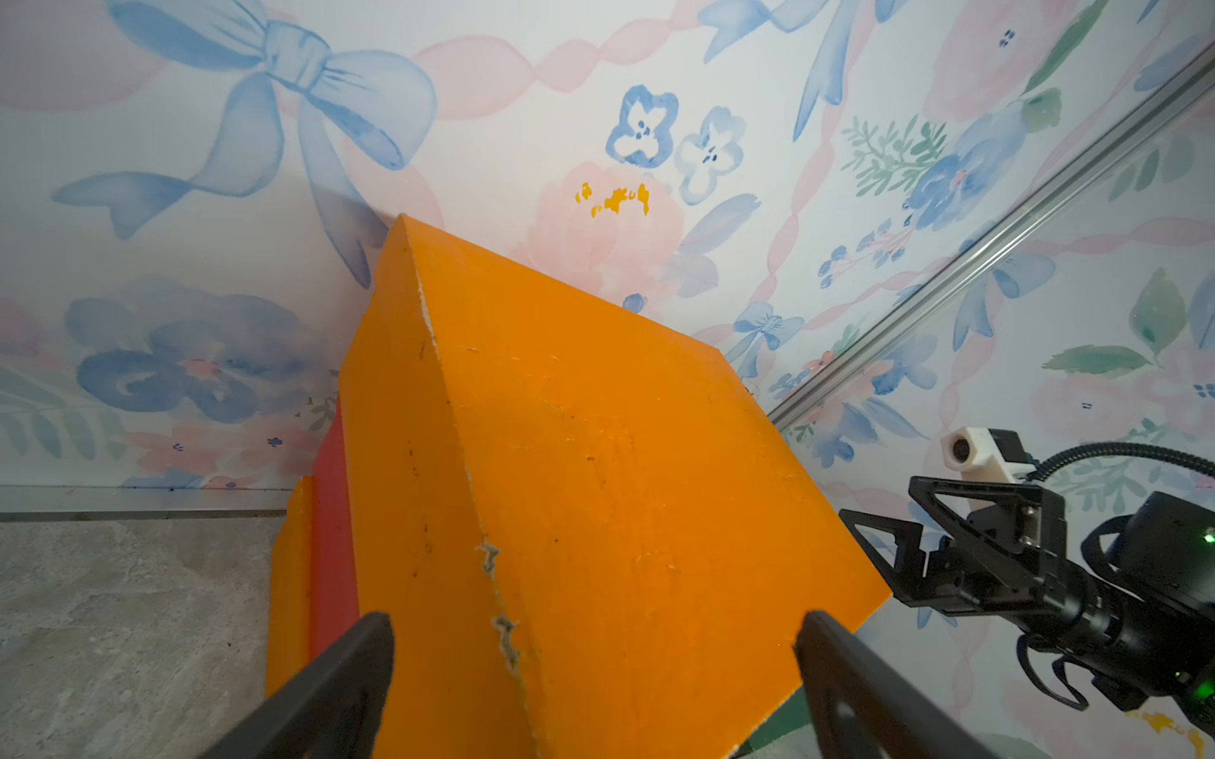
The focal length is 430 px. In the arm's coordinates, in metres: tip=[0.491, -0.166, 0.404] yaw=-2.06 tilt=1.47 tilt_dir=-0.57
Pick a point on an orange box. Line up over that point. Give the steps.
Orange box: pixel (601, 539)
Spot straight below the gripper: (517, 690)
Error right in the picture ≈ 0.025 m
Error up in the picture ≈ 0.054 m
Picture right, in the arm's axes = (cos(yaw), sin(yaw)) = (cos(-2.06), sin(-2.06)) = (-0.470, -0.883)
Picture up, in the arm's axes = (-sin(yaw), cos(yaw)) = (0.883, -0.470)
Move = error right × picture right + error up × picture up = 0.025 × (-0.470, -0.883) + 0.054 × (0.883, -0.470) = (0.036, -0.047) m
New position = tip + move = (0.491, -0.166) + (0.036, -0.047) = (0.527, -0.213) m
Length of the move = √(0.036² + (-0.047)²) = 0.059 m
Lined up before the move (within 0.02 m)? 0.059 ≥ 0.02, so no
